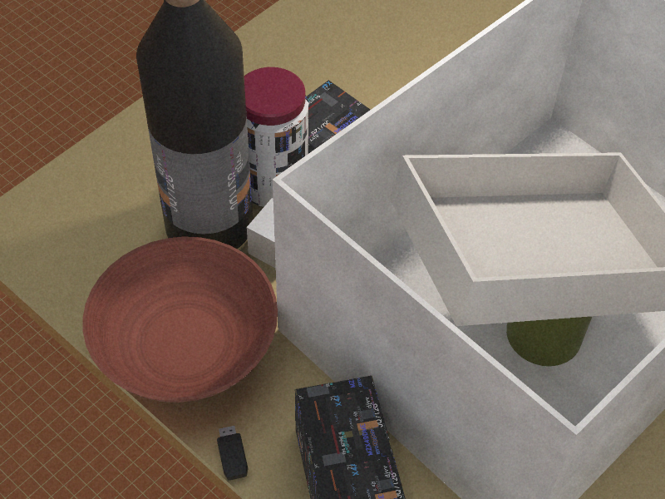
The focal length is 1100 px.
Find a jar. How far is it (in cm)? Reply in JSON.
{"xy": [274, 126], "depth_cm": 101.7}
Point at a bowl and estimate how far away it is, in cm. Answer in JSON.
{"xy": [179, 318], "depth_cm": 103.1}
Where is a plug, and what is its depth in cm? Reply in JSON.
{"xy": [232, 453], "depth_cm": 94.6}
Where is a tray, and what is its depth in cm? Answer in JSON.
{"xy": [534, 234], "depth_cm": 95.4}
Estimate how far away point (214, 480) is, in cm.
95.8
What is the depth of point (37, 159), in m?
2.177
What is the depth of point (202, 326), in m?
1.027
